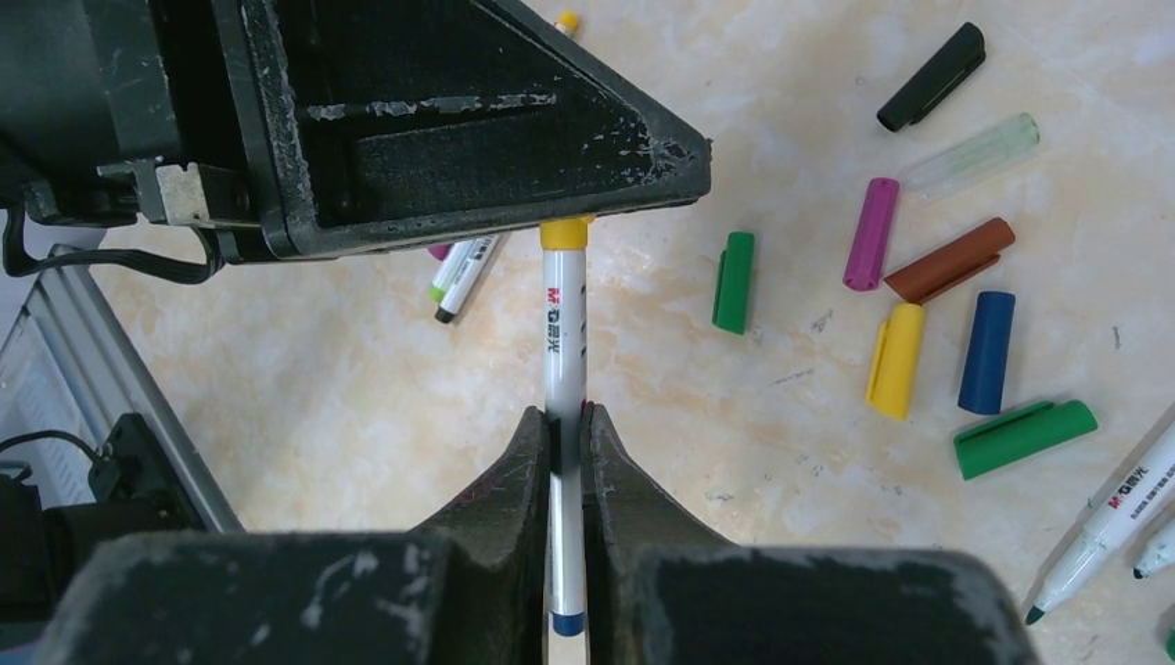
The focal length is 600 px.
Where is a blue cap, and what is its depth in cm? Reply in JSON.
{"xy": [981, 394], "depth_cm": 19.8}
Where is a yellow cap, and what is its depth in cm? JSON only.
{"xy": [899, 333], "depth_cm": 21.5}
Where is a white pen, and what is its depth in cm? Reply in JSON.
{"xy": [1132, 504], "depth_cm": 18.1}
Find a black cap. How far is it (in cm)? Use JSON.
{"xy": [960, 56], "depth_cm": 21.4}
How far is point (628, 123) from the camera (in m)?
0.121
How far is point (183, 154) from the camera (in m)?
0.096
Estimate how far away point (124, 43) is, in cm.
9.4
